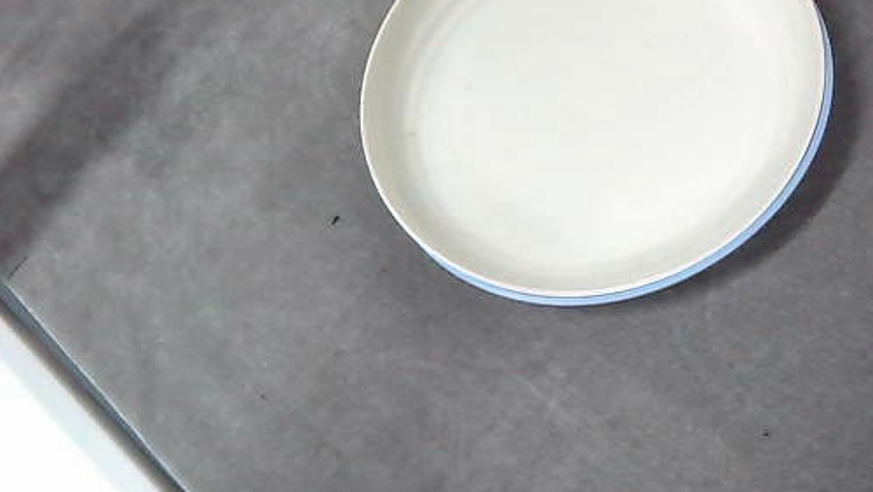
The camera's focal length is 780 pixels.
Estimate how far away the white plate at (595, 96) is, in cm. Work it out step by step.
Physical size: about 20.8 cm
Opposite edges: (359, 115), (830, 115)
Size in pixels = 830 - 359 = 471 px
Distance from the camera = focal length * physical size / size in pixels = 780 * 20.8 / 471 = 34.4 cm
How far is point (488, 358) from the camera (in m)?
0.358
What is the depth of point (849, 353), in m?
0.306
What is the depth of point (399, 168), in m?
0.385
